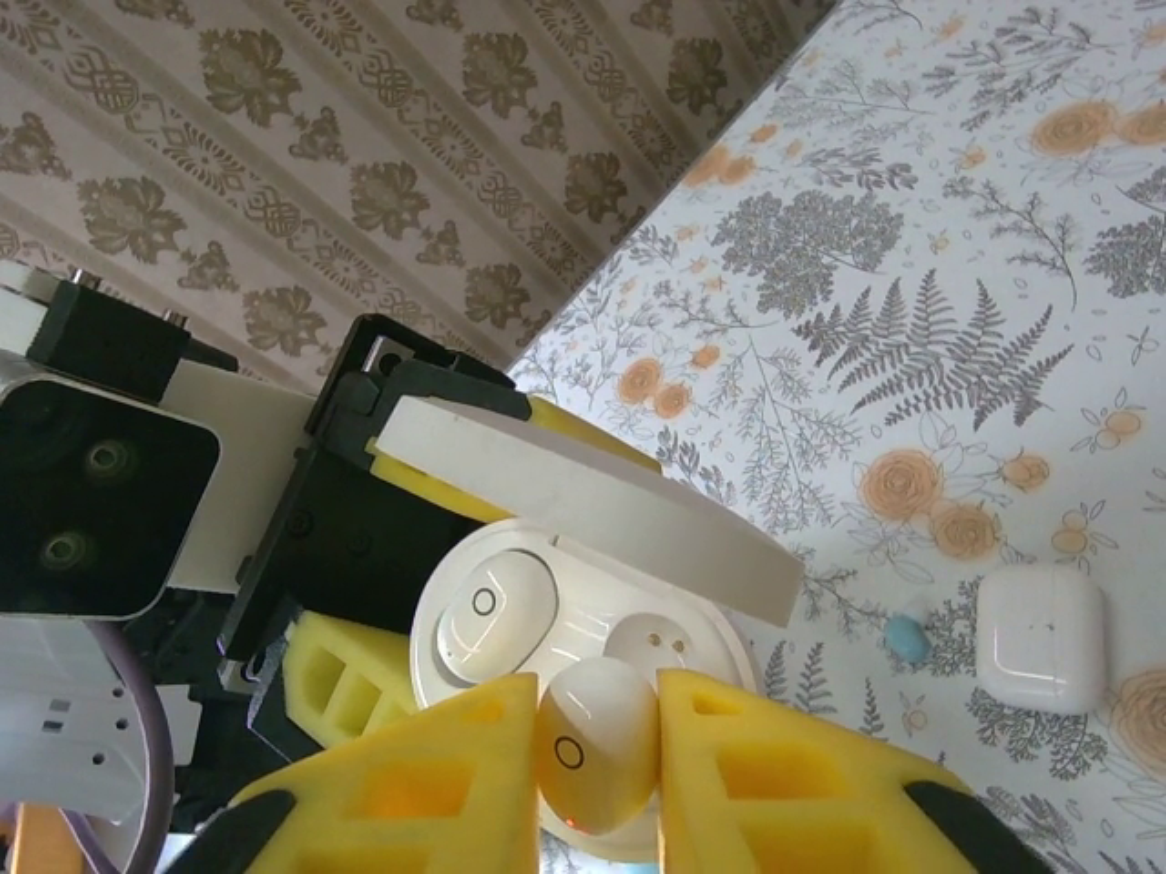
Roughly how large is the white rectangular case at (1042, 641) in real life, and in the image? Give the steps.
Real size: about 5.8 cm
Endpoints: (1042, 565), (1042, 711)
Size in pixels = 711 - 565 = 146 px
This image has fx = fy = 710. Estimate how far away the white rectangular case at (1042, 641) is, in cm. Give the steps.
Distance = focal length * real size / size in pixels = 710 * 5.8 / 146 = 28.2 cm
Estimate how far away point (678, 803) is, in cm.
6.5
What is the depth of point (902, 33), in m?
0.544
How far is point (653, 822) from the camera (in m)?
0.090
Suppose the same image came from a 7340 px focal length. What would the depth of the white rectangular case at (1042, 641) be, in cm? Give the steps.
Distance = focal length * real size / size in pixels = 7340 * 5.8 / 146 = 291.6 cm
